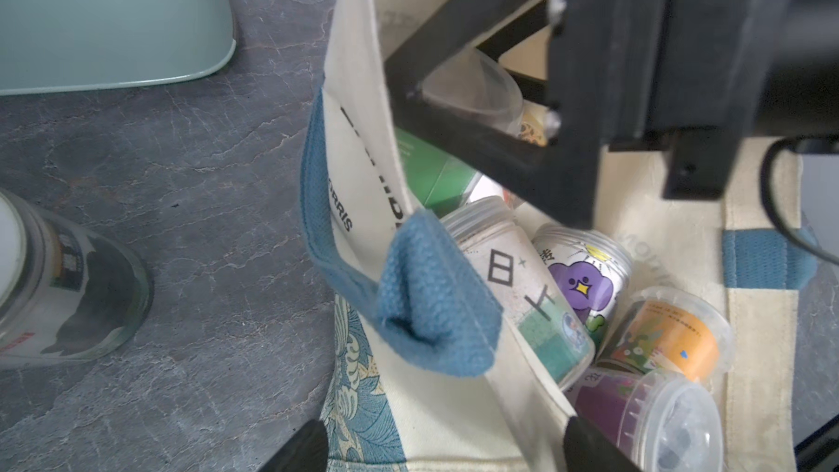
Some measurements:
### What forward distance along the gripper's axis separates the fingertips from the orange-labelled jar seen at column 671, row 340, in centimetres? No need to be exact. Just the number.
9

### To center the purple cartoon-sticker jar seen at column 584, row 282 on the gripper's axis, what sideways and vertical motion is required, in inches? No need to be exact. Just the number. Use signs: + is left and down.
-4, 1

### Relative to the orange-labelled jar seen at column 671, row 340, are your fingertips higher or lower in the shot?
Lower

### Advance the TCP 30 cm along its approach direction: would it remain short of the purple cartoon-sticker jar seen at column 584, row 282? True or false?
False

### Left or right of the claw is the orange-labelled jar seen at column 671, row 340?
right

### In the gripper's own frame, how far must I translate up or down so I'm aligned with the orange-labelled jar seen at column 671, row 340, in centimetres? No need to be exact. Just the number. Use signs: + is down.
4

